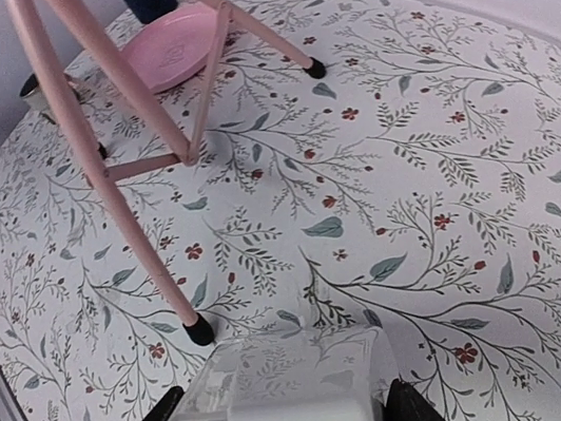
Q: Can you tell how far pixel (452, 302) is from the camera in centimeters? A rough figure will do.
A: 24 centimeters
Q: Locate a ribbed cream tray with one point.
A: I can't spot any ribbed cream tray.
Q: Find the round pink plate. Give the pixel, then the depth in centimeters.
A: (175, 49), 49 centimeters
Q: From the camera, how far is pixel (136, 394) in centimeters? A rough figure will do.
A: 27 centimeters
